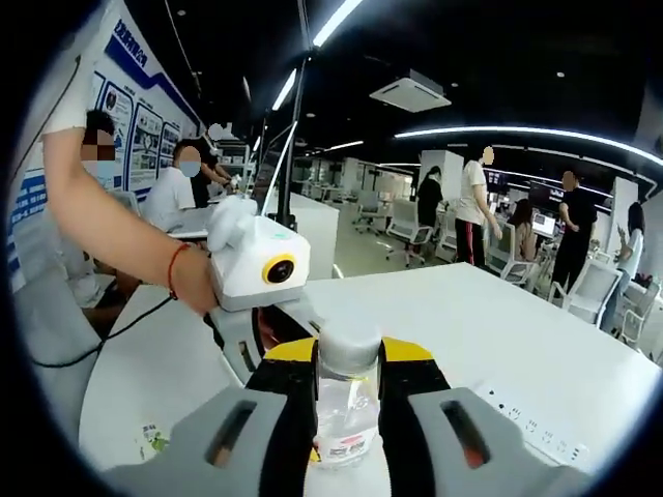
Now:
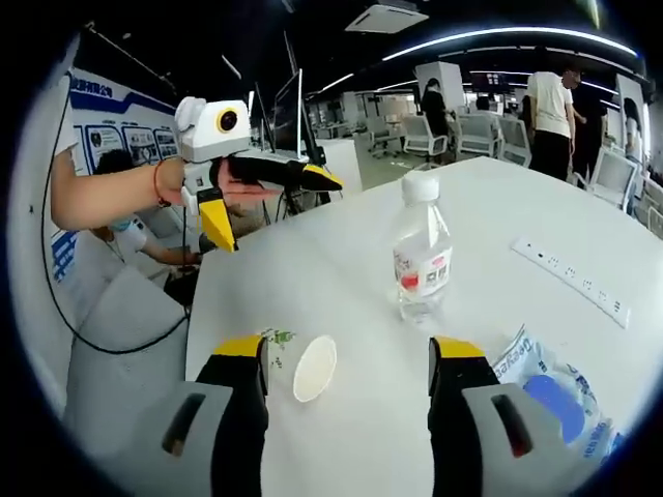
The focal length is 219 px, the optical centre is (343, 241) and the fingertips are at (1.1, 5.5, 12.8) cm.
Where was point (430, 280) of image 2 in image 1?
[336, 453]
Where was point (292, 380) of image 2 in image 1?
out of view
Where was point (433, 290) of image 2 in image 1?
[340, 460]
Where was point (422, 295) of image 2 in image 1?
[324, 462]
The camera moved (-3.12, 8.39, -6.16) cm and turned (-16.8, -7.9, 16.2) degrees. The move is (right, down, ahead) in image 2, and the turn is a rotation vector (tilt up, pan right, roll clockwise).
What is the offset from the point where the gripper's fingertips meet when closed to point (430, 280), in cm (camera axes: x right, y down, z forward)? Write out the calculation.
Same point in image 1: (336, 453)
Lens distortion: too large to triangulate
Estimated depth ≈ 19.3 cm
Right of the camera ≈ 8.2 cm
Down from the camera ≈ 3.6 cm
From the fingertips = (right, down, depth) - fingertips = (8.2, 3.6, 19.3) - (1.1, 5.5, 12.8) = (7.1, -1.9, 6.5) cm
Is that point where the fingertips would close? no
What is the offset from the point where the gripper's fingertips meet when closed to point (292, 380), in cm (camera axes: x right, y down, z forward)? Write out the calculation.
Same point in image 1: out of view, so can't triangulate
Estimated depth ≈ 16.1 cm
Right of the camera ≈ -4.5 cm
Down from the camera ≈ 12.3 cm
From the fingertips = (right, down, depth) - fingertips = (-4.5, 12.3, 16.1) - (1.1, 5.5, 12.8) = (-5.6, 6.8, 3.3) cm
Is that point where the fingertips would close? no
